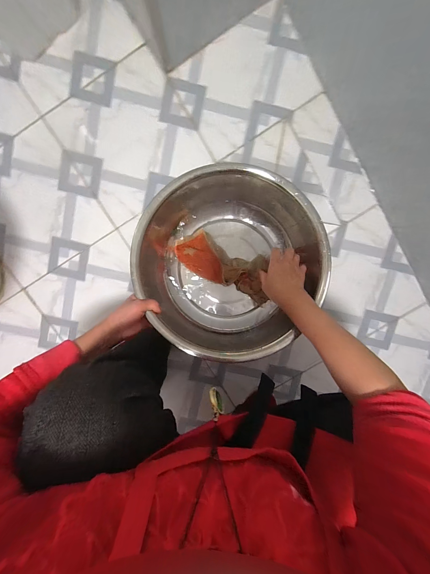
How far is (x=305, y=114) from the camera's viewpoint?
22.09 inches

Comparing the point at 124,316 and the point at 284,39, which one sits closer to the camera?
the point at 124,316

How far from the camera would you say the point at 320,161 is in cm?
58.2

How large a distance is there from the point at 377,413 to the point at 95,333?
1.367 ft

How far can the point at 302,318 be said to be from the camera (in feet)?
1.355

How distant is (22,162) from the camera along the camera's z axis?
576 mm

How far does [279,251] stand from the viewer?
505 millimetres

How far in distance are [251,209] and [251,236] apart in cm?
6.3

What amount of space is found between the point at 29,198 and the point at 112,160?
225mm

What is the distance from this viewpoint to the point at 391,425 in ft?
0.851

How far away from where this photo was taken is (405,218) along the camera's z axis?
54.4 cm

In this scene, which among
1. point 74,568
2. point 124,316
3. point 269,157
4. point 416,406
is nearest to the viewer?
point 74,568

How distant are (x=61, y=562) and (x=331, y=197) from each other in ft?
2.351

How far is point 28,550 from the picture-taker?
0.153 metres

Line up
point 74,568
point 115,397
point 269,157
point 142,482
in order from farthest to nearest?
1. point 269,157
2. point 115,397
3. point 142,482
4. point 74,568

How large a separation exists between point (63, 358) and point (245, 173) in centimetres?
46.9

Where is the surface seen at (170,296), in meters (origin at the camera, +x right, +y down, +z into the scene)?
(-0.100, 0.021, 0.537)

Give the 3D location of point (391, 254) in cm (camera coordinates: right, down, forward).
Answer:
(45.3, -8.3, 61.1)

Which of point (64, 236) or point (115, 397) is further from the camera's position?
point (64, 236)

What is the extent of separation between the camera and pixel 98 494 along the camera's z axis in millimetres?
195

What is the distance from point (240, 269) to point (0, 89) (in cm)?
69.6

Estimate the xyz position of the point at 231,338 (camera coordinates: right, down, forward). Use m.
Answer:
(0.036, 0.115, 0.535)

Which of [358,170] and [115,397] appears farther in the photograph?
[358,170]
